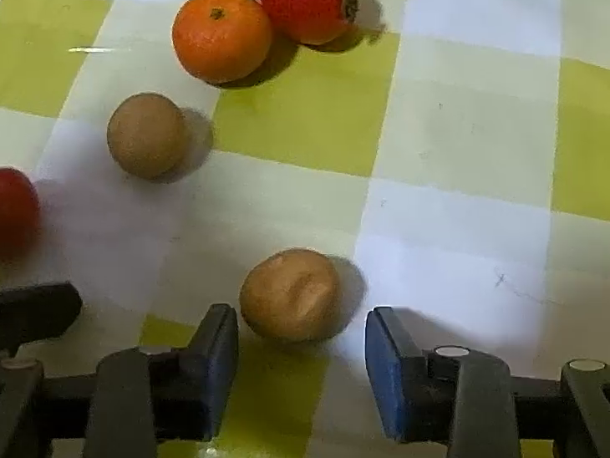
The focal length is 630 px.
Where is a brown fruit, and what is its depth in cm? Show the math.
Pixel: (148, 129)
Edges: (119, 106), (177, 165)
Apparent size = √((177 - 119)² + (165 - 106)²) = 83 px
Physical size ≈ 2.6 cm
Distance = focal length · physical size / apparent size = 630 · 2.6 / 83 = 19.7 cm
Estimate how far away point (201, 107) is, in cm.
20.6
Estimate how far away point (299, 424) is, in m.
0.16
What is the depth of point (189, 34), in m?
0.20
